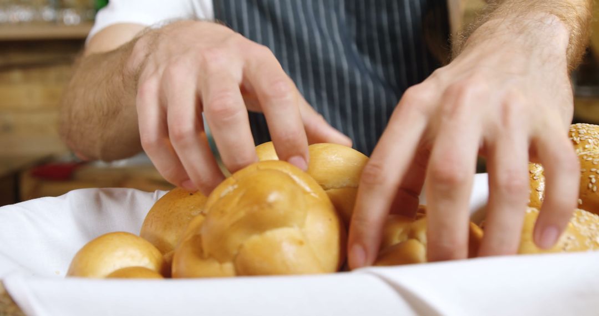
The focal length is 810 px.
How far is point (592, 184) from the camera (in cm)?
53.9
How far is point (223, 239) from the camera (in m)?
0.412
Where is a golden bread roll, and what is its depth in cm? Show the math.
Pixel: (263, 227)
Edge pixels: (177, 248), (336, 214)
Apparent size = √((336 − 177)² + (248 − 214)²) = 163 px
True size ≈ 8.3 cm
Distance = focal length × true size / apparent size = 810 × 8.3 / 163 = 41.2 cm
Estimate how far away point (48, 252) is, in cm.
51.5
